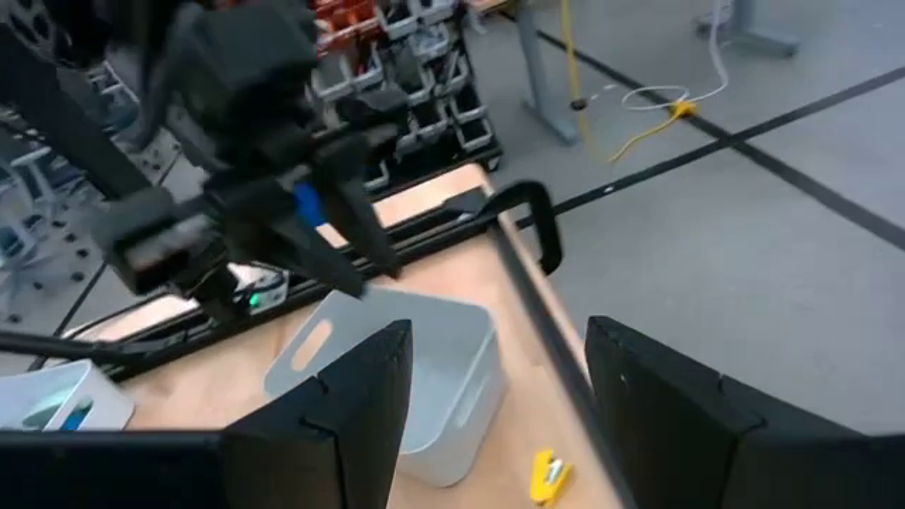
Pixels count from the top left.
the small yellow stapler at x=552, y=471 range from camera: 34 cm.
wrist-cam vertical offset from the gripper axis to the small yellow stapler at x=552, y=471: Down: 21 cm.
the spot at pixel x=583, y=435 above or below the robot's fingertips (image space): Below.
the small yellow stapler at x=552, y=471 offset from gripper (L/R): Right: 6 cm.
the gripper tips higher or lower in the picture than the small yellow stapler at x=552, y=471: Higher.
